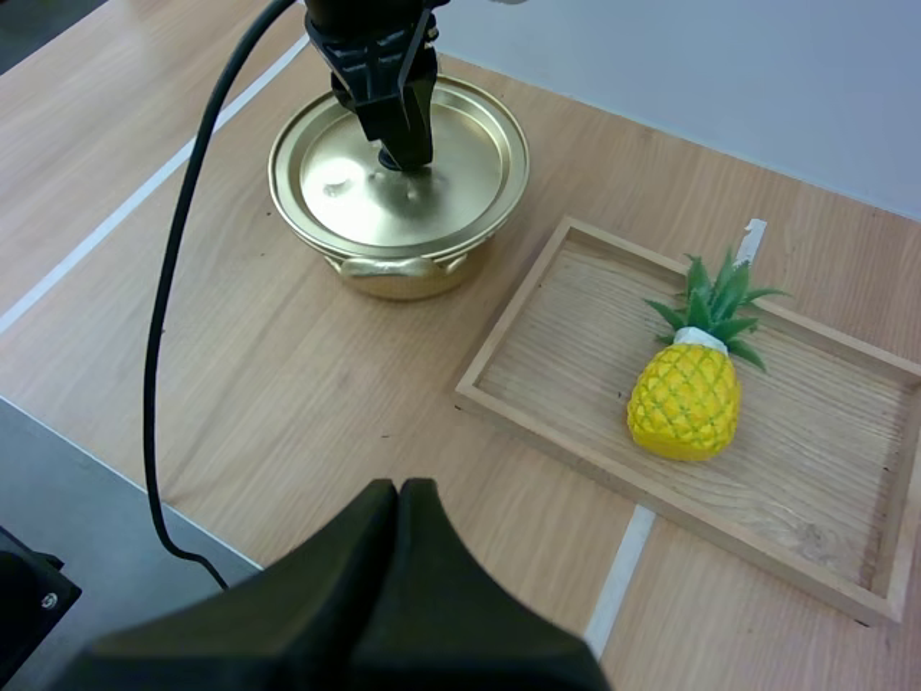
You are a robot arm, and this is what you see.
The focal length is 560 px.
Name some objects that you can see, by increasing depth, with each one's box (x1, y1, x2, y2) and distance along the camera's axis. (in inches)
- yellow toy pineapple: [627, 253, 783, 461]; 11.5 in
- wooden tray: [456, 219, 921, 623]; 12.9 in

